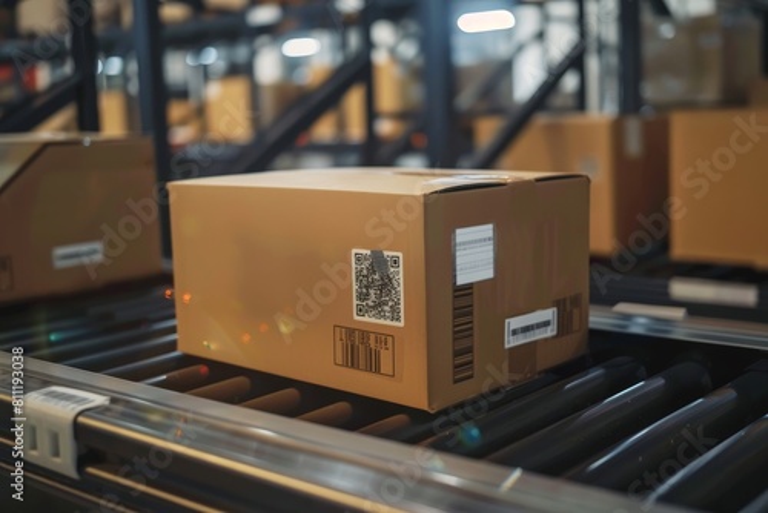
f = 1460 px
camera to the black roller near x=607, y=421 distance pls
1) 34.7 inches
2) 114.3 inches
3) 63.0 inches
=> 3) 63.0 inches
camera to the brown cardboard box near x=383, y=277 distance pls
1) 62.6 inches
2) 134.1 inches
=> 1) 62.6 inches
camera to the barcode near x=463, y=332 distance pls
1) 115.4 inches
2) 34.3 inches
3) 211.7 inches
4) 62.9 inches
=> 4) 62.9 inches
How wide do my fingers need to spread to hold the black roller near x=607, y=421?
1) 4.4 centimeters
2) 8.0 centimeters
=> 1) 4.4 centimeters
